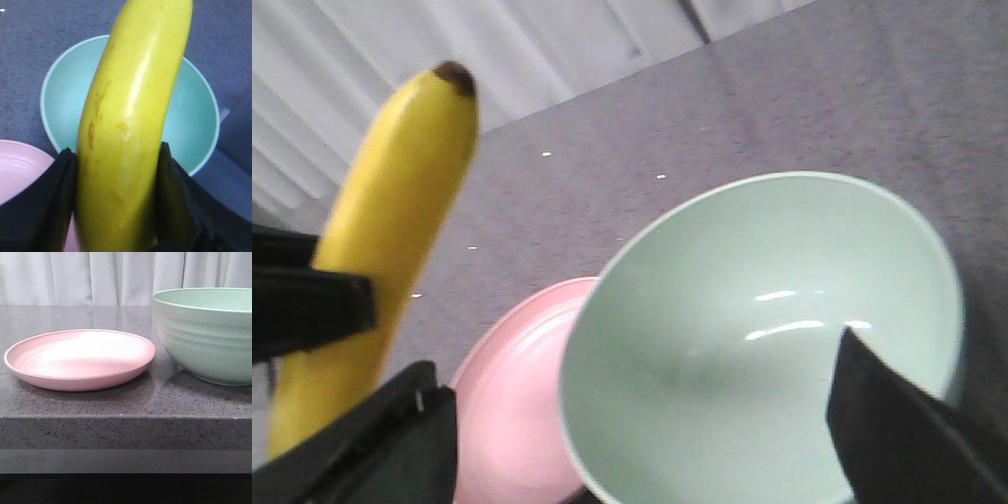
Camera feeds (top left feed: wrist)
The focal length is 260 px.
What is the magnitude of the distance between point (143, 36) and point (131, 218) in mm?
76

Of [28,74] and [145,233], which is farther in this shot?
[28,74]

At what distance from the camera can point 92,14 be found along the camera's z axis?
0.469m

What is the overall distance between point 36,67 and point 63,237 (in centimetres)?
33.5

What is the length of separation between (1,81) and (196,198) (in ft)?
1.159

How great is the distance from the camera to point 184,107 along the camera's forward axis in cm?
33.5

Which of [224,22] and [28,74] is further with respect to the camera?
[224,22]

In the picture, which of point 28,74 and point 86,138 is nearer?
point 86,138

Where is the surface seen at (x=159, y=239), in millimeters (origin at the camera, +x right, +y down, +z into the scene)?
(14, 48, 112)

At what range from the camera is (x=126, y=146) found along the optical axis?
104 mm

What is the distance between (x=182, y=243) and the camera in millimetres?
83

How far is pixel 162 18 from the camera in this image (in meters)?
0.113

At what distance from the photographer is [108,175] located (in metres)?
0.104

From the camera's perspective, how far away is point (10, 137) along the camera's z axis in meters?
0.329

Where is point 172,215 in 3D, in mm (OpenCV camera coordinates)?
(17, 32, 96)

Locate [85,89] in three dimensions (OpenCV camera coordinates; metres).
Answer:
(-0.056, -0.049, 0.350)

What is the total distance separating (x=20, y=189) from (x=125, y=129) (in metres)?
0.240

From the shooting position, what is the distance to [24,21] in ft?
1.394

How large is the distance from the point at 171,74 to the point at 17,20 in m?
0.397

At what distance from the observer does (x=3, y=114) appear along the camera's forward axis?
0.341m

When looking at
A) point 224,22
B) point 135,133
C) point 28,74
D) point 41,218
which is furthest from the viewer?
point 224,22

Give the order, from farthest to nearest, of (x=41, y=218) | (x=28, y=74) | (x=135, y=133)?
(x=28, y=74) > (x=135, y=133) > (x=41, y=218)

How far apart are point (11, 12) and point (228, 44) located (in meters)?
0.408
